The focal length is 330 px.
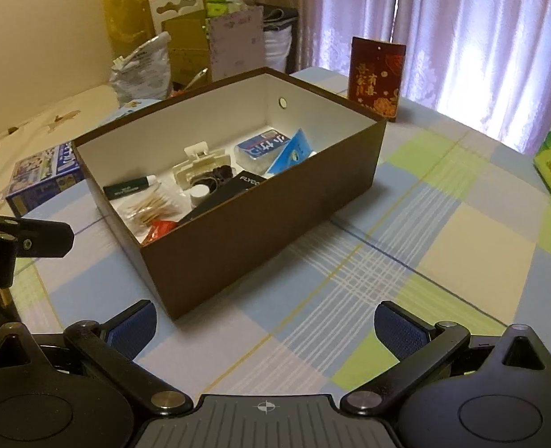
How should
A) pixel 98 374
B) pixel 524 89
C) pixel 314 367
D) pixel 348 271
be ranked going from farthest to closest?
pixel 524 89 > pixel 348 271 > pixel 314 367 > pixel 98 374

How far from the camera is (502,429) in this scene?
4.1 centimetres

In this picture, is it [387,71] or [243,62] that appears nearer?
[387,71]

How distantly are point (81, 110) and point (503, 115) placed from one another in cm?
192.5

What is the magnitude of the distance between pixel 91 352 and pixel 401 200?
462mm

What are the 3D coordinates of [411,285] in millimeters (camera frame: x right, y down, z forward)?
(159, 71, 362)

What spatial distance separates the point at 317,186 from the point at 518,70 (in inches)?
52.64

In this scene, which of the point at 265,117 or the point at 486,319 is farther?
the point at 265,117

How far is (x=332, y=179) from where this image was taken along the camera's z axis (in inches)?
15.11

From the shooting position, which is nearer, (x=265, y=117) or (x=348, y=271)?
(x=348, y=271)

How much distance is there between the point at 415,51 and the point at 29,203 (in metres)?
1.686

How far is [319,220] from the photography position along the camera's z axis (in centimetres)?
42.6

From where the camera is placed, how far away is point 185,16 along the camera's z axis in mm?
1234

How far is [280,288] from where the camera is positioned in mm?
360

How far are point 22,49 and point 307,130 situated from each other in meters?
1.478

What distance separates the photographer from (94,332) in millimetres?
83

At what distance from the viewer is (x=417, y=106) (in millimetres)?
686

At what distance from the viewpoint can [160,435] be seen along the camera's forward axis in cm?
4.6

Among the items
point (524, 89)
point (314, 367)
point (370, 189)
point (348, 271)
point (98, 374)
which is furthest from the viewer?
point (524, 89)

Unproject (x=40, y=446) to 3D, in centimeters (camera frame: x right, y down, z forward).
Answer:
(-3.8, 3.7, 3.5)

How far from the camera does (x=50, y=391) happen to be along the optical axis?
0.049 meters

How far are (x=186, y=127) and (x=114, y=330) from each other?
426 mm

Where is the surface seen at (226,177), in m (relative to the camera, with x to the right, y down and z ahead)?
(-0.065, -0.062, 0.438)
